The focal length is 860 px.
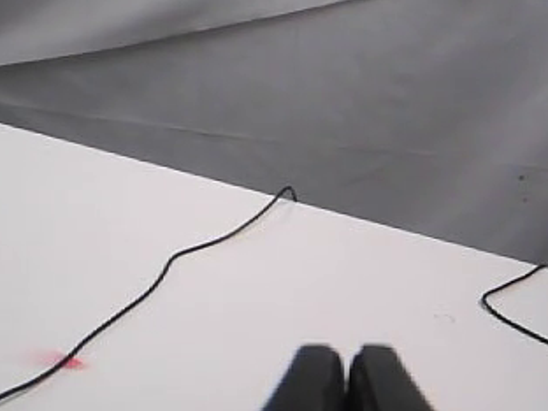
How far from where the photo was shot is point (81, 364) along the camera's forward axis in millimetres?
481

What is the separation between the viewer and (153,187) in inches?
28.15

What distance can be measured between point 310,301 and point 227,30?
0.745 m

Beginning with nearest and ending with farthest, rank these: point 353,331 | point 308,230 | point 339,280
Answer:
point 353,331 < point 339,280 < point 308,230

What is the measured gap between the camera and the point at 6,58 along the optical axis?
133.1 centimetres

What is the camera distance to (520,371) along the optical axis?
0.534 metres

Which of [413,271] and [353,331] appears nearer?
[353,331]

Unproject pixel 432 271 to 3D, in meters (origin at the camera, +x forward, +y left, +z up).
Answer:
(0.645, -0.120, -0.050)

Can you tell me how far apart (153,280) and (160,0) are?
0.757 metres

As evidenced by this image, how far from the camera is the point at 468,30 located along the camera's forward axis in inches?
46.45

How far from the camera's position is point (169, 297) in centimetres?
56.2

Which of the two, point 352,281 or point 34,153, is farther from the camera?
point 34,153

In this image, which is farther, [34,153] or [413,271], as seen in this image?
[34,153]

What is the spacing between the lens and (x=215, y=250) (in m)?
0.631

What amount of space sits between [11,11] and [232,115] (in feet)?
1.152

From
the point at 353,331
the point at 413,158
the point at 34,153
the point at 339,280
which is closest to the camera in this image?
the point at 353,331

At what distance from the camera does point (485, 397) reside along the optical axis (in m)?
0.504

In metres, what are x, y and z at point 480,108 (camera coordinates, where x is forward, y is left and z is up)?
(1.216, -0.294, 0.139)

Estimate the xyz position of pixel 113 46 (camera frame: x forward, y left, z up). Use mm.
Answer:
(1290, 234, 232)

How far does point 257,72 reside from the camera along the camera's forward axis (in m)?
1.265

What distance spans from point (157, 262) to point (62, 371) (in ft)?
0.460

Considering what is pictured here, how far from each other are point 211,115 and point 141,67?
123 millimetres

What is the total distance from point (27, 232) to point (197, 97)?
28.23 inches
